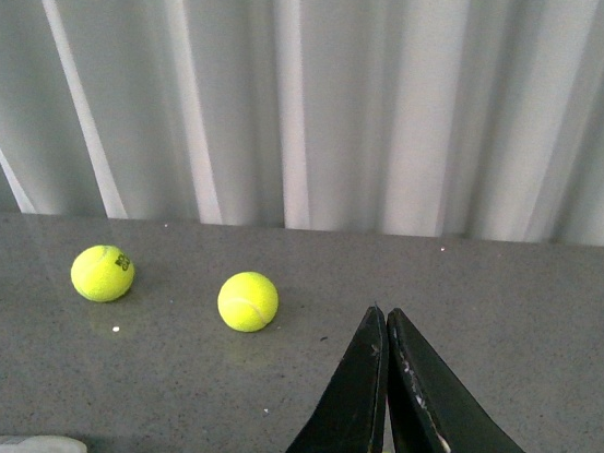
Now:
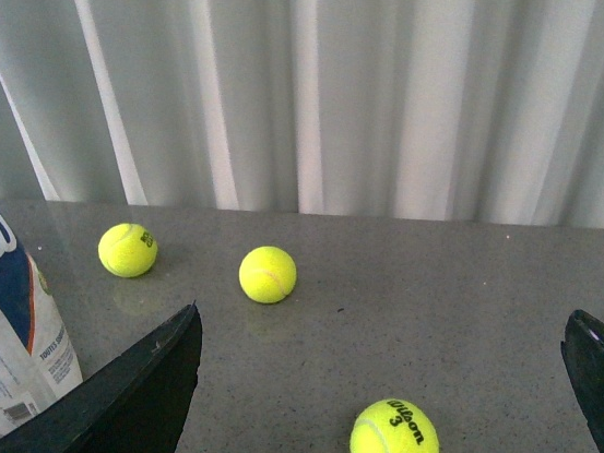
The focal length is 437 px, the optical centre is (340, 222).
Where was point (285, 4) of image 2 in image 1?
[268, 14]
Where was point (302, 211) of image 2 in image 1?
[287, 225]
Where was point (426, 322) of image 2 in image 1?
hidden
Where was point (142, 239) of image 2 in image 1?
[117, 263]
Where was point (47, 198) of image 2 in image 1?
[23, 210]
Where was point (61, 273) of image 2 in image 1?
[33, 296]
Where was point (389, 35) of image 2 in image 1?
[377, 46]
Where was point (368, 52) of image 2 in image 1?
[355, 65]
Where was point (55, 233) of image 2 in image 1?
[29, 249]
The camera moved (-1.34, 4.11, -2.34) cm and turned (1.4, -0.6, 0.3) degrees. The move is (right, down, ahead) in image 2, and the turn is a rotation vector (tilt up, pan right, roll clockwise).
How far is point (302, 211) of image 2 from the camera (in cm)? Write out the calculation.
Match in image 1: (287, 225)
Lens distortion: small
With the camera's turn undone = (287, 225) rotated by (-1.4, 0.6, -0.3) degrees = (292, 236)
Parallax in y = 236 - 211 = 25 px
Pixels from centre = 236 - 222 = 14 px
Depth = (focal length * move down - pixels from centre * move ahead) / parallax = (437 * 4.11 - 14 * (-2.34)) / 25 = (1796.07 - (-32.76)) / 25 = 1828.83 / 25 = 73.2 cm
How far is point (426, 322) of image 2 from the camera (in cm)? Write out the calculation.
Match in image 1: hidden, so can't triangulate
Depth by eye: about 50.3 cm
